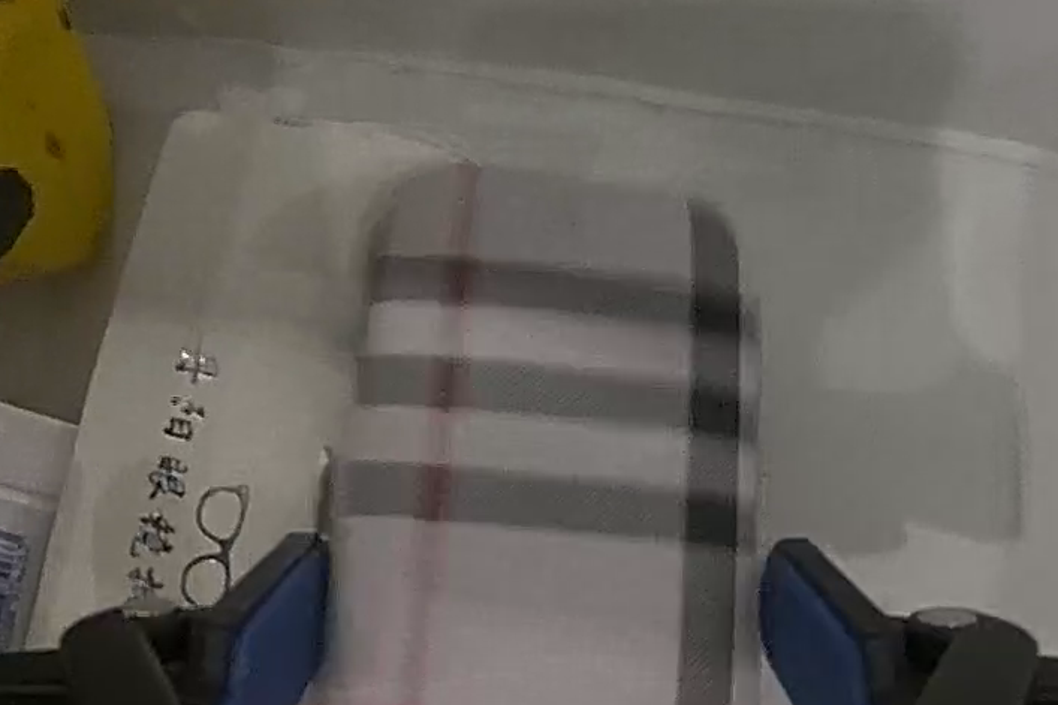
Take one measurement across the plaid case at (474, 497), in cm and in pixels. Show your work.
Actual span ≈ 5.2 cm
Opposite edges: (322, 499), (753, 494)
Span in pixels = √((753 - 322)² + (499 - 494)²) = 431 px
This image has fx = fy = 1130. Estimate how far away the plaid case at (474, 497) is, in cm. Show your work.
Distance = focal length · actual span / span in pixels = 1130 · 5.2 / 431 = 13.6 cm
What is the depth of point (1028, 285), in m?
0.198
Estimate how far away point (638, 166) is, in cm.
21.1
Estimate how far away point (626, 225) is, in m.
0.145
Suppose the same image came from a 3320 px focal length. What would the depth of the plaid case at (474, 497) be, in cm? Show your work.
Distance = focal length · actual span / span in pixels = 3320 · 5.2 / 431 = 40.1 cm
